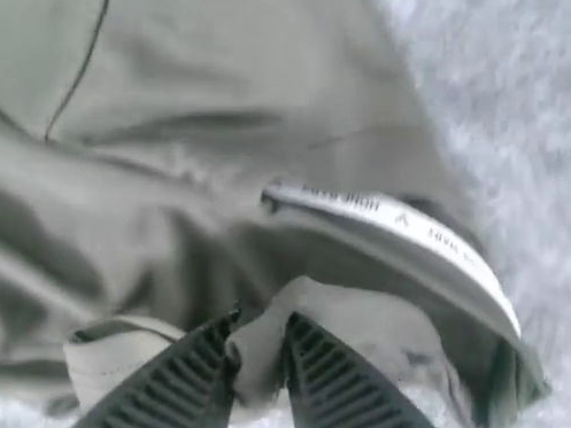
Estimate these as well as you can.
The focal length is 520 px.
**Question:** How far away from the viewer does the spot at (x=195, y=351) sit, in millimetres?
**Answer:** 110 millimetres.

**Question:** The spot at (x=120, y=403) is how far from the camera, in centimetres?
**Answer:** 9 centimetres.

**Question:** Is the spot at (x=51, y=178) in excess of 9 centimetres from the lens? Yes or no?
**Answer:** Yes.

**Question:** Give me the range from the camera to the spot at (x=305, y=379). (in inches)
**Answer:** 4 inches.

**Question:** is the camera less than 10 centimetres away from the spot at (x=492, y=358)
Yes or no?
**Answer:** No.

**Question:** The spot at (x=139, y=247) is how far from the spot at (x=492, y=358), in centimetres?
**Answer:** 13 centimetres.

